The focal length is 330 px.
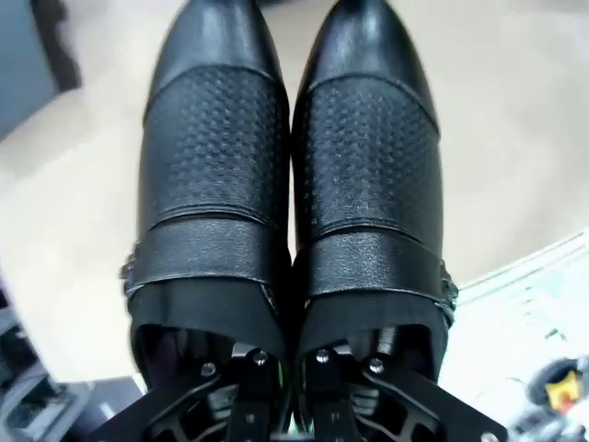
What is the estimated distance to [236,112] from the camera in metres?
0.131

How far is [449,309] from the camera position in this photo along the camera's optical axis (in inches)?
4.63

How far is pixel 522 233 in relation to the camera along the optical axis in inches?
15.10

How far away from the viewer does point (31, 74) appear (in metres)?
0.272

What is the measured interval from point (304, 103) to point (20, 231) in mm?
486

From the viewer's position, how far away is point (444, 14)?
0.331 metres

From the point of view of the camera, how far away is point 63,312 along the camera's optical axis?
0.409 meters

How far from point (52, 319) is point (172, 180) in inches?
18.30

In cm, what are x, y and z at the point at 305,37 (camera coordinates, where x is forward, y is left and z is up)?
(34.0, -1.3, 21.6)

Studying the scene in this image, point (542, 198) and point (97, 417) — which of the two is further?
point (97, 417)

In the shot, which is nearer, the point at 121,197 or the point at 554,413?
the point at 121,197

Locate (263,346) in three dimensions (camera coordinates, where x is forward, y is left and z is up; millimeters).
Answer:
(106, 10, -40)

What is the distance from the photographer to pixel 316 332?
107 mm

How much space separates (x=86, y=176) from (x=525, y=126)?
582mm

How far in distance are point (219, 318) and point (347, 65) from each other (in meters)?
0.117

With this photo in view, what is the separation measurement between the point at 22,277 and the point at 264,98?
512 mm

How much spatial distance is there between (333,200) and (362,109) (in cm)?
4.1

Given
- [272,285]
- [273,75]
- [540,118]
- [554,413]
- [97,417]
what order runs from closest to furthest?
[272,285]
[273,75]
[540,118]
[554,413]
[97,417]

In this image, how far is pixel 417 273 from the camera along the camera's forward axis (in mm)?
115

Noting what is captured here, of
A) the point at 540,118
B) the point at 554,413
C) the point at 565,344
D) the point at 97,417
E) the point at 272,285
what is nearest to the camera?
the point at 272,285

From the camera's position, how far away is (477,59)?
1.123 feet

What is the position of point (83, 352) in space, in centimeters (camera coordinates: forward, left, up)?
(42.0, 32.6, -19.5)

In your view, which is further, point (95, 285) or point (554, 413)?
point (554, 413)
